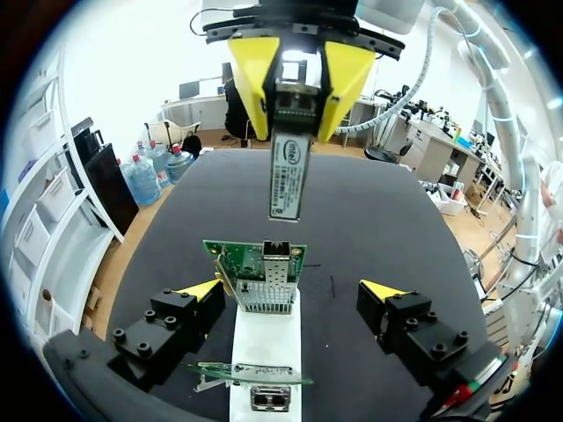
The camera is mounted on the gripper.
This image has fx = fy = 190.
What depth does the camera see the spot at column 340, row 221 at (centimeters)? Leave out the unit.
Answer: 34.1
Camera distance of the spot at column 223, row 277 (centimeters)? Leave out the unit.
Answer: 12.3
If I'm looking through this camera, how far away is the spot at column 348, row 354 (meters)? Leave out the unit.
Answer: 0.174
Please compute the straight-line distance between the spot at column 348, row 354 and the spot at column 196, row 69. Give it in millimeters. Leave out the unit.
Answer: 3385
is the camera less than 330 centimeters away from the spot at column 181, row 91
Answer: Yes.
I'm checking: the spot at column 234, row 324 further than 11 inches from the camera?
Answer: No.
